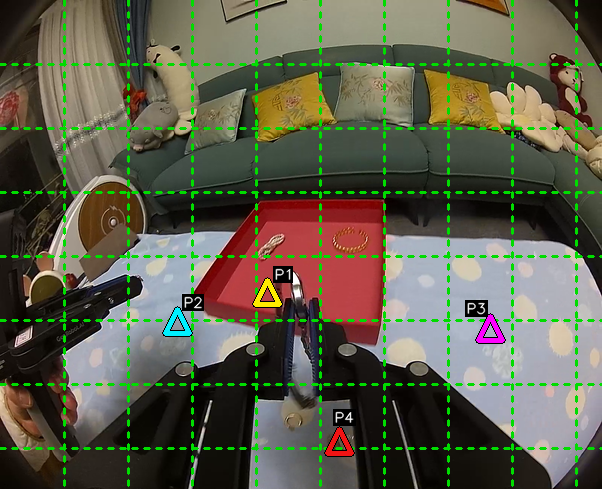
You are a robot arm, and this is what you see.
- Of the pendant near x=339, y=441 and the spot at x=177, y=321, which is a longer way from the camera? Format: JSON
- {"result": "spot at x=177, y=321"}
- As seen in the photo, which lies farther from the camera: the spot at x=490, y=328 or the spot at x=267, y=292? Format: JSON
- {"result": "spot at x=267, y=292"}
